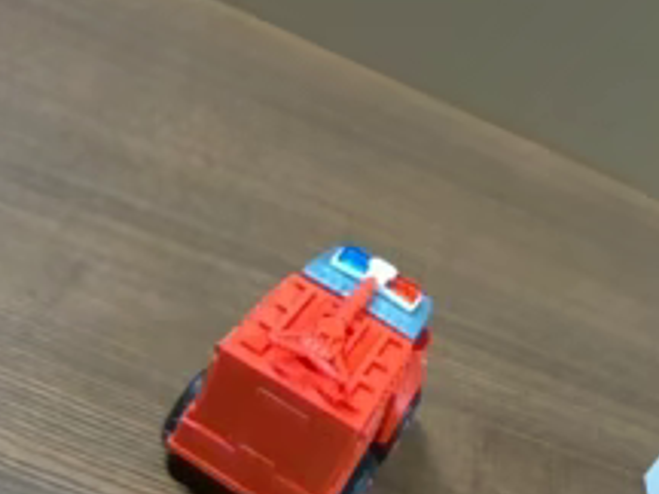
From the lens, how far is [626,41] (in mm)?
580

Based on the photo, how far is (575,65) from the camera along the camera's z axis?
594 mm

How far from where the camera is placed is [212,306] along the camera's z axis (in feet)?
1.269

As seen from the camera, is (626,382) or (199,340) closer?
(199,340)

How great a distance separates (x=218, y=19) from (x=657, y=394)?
0.328 metres

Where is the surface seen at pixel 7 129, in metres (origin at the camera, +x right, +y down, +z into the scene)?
(-0.131, -0.049, 0.430)

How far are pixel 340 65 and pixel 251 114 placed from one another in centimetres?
10.9

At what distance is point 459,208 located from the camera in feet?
1.701

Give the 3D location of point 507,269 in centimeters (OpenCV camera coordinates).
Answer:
(9.0, 1.1, 48.9)

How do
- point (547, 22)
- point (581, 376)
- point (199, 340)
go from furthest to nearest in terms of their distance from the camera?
1. point (547, 22)
2. point (581, 376)
3. point (199, 340)

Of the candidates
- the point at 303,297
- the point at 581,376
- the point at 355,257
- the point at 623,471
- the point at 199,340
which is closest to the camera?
the point at 303,297

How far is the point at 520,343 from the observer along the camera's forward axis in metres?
0.443

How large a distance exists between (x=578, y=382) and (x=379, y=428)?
0.158 metres

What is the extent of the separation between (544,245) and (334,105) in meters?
0.142

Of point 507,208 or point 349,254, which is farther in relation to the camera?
point 507,208

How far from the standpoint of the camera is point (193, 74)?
0.526 meters

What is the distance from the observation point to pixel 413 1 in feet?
1.941

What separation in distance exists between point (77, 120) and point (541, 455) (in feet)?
0.815

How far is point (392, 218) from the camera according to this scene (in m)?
0.488

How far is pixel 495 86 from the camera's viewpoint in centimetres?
61.1

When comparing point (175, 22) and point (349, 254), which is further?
point (175, 22)

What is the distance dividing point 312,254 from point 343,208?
4.4cm

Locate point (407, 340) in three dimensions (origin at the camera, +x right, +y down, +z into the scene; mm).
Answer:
(24, 28, 301)
